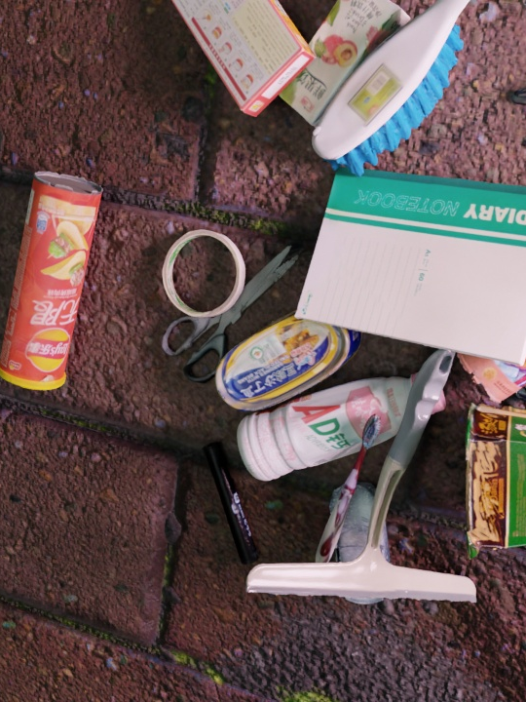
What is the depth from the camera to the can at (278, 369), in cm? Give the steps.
Edges: (222, 399), (357, 332)
Actual size across the view ≈ 14.5 cm
Size in the image = √((357 - 222)² + (399 - 332)²) = 151 px
Focal length ≈ 890 px
Depth = focal length × actual size / size in the image = 890 × 14.5 / 151 = 85.5 cm
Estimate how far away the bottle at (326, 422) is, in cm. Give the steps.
Edges: (239, 454), (407, 400)
Actual size across the view ≈ 16.8 cm
Size in the image = √((407 - 239)² + (454 - 400)²) = 176 px
Depth = focal length × actual size / size in the image = 890 × 16.8 / 176 = 85.0 cm
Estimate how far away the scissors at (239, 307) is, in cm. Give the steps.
Edges: (290, 245), (192, 381)
Actual size across the view ≈ 16.7 cm
Size in the image = √((290 - 192)² + (381 - 245)²) = 168 px
Depth = focal length × actual size / size in the image = 890 × 16.7 / 168 = 88.5 cm
